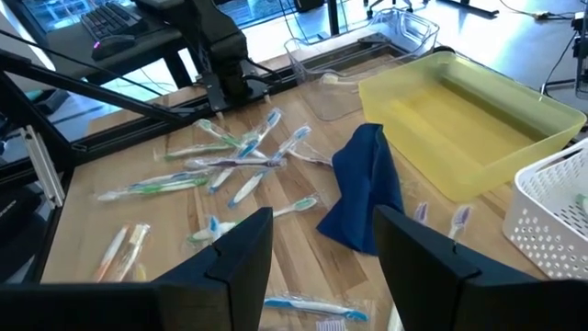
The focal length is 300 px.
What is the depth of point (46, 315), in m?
0.035
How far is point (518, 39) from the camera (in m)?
2.241
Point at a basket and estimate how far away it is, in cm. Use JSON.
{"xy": [546, 222], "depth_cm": 26.7}
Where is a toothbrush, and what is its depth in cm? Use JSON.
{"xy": [272, 302], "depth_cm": 32.6}
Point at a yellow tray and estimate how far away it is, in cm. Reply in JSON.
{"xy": [472, 125], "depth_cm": 47.5}
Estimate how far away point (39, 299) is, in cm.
3.4
